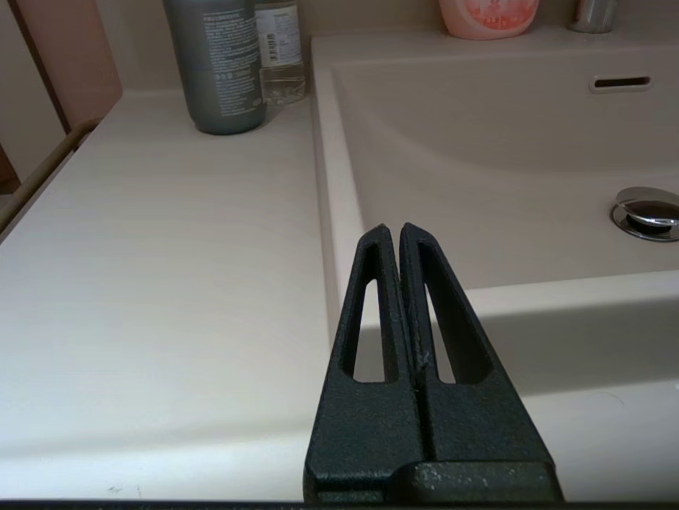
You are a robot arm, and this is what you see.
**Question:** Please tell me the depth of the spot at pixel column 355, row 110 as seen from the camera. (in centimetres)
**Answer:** It's about 45 centimetres away.

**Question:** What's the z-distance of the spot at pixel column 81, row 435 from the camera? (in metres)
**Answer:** 0.22 metres or so.

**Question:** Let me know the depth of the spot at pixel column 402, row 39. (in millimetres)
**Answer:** Close to 513 millimetres.

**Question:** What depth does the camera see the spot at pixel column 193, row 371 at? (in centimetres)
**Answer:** Its depth is about 24 centimetres.

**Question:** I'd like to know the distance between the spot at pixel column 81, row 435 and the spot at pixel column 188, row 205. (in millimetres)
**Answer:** About 187 millimetres.

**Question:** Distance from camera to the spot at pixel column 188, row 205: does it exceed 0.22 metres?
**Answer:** Yes

